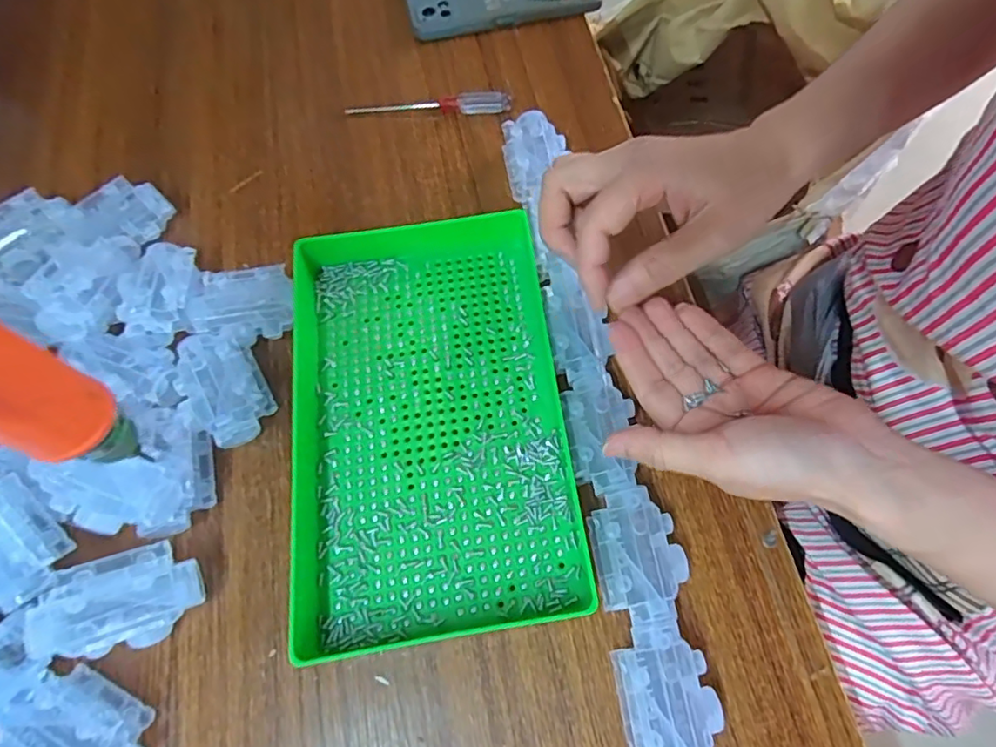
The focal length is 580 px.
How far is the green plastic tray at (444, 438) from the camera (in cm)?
34.0
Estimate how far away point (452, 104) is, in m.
0.448
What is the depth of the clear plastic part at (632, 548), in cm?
31.3
